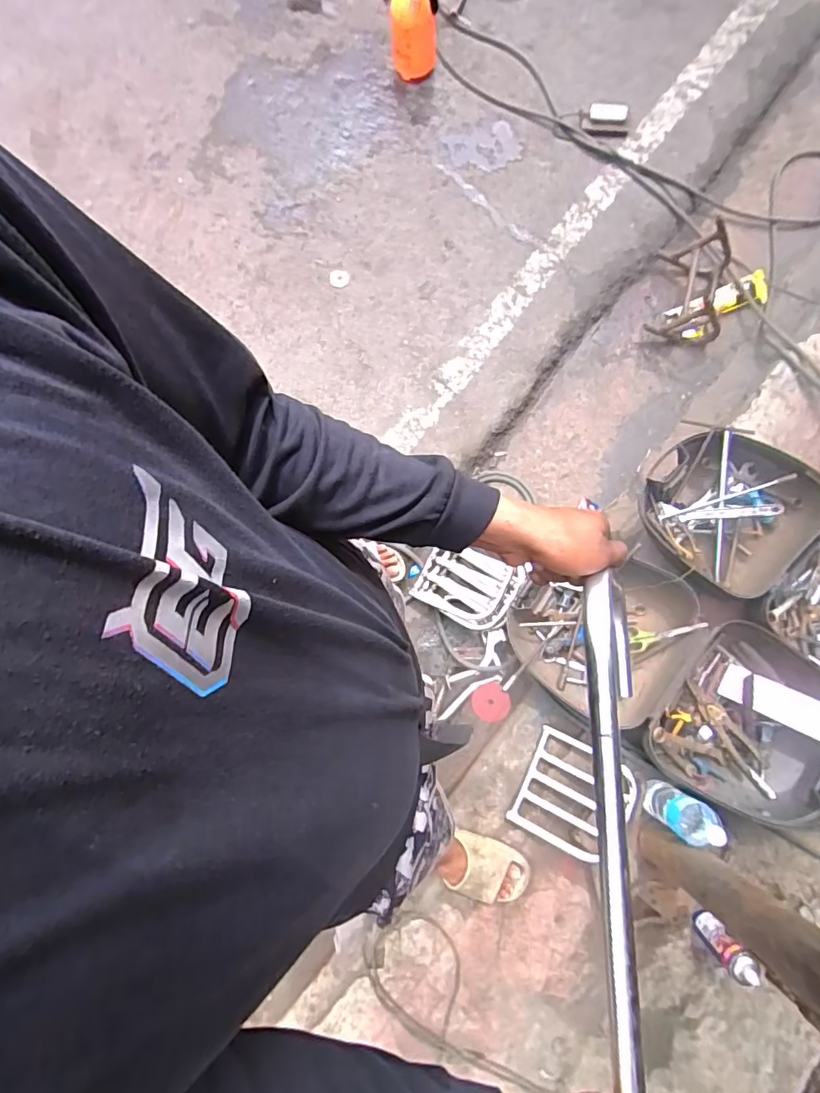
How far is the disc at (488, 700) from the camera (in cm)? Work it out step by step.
Edge pixels: (491, 681), (491, 723)
True span ≈ 11.6 cm
Apparent span = 723 - 681 = 42 px
Focal length ≈ 520 px
Distance from the camera = focal length × true span / apparent span = 520 × 11.6 / 42 = 143.6 cm
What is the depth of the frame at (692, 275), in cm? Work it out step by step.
Edge pixels: (718, 217), (697, 344)
True span ≈ 38.8 cm
Apparent span = √((718 - 697)² + (344 - 217)²) = 129 px
Distance from the camera = focal length × true span / apparent span = 520 × 38.8 / 129 = 156.4 cm
